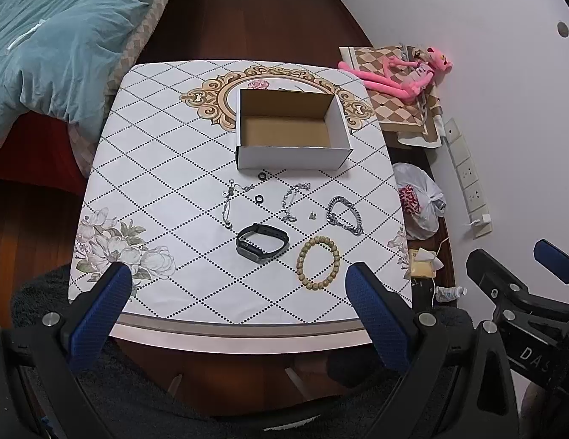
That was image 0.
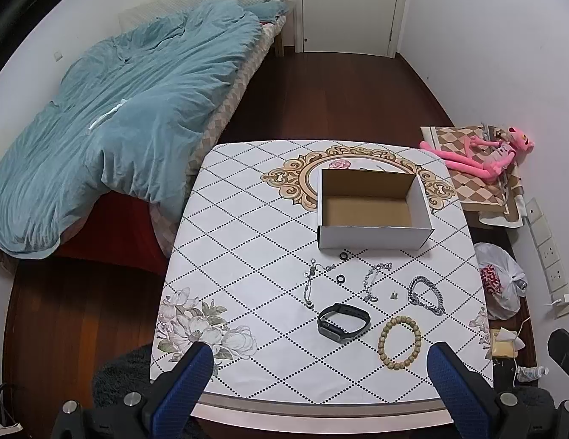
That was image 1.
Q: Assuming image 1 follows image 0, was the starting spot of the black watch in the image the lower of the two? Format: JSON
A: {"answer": "no"}
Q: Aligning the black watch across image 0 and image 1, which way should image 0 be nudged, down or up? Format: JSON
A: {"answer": "down"}
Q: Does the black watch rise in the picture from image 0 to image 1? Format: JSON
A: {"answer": "no"}
